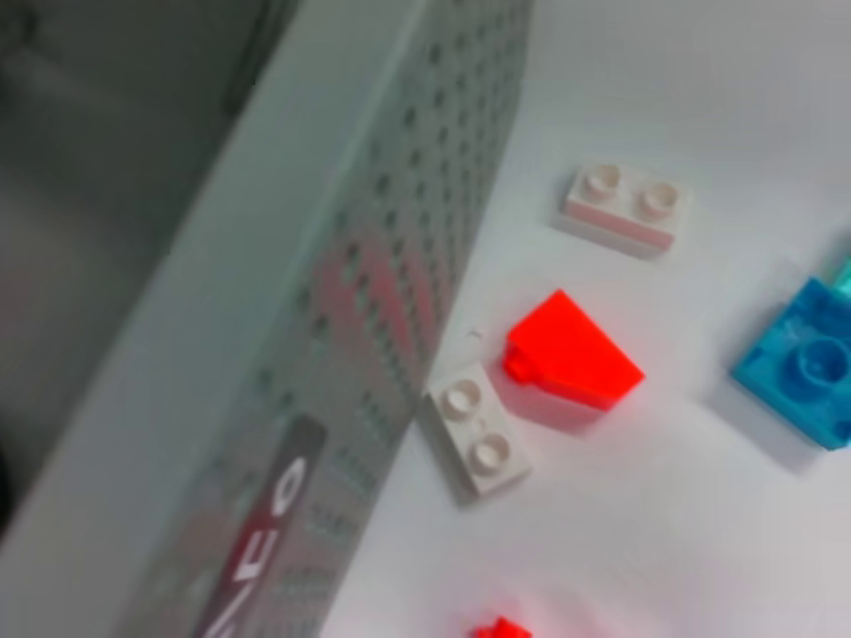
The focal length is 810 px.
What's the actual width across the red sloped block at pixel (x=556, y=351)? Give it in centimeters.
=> 2 centimeters
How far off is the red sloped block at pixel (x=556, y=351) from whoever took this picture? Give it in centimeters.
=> 21 centimeters
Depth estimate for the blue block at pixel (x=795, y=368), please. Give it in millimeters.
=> 205 millimeters
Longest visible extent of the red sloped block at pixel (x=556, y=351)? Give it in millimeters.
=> 31 millimeters
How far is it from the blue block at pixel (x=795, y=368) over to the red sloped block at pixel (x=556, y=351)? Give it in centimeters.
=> 6 centimeters
